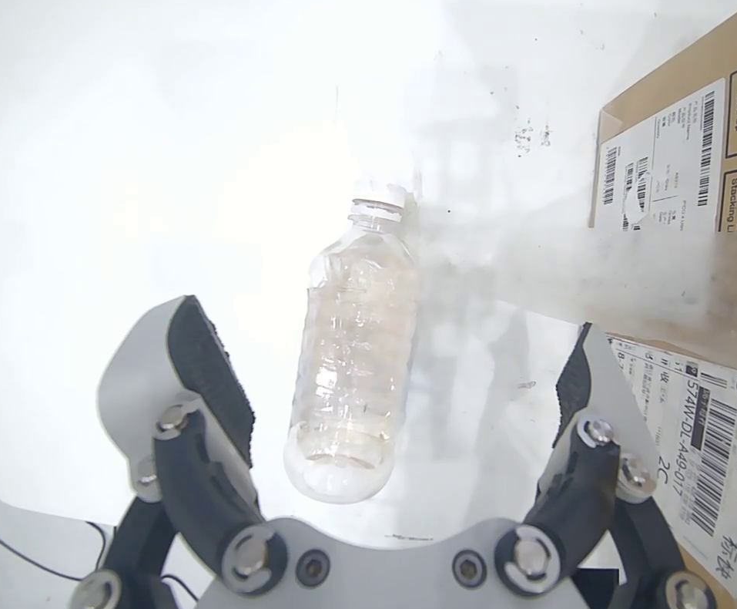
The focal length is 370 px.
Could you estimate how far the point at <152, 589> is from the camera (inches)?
2.7 in, roughly.

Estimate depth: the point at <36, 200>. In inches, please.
Looks like 9.9 in.

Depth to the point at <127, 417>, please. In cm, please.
Maybe 8.3 cm.

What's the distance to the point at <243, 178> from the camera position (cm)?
It's roughly 24.2 cm from the lens.

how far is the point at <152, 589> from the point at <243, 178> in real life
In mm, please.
I'd say 224 mm.

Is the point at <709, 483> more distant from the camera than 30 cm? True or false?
False

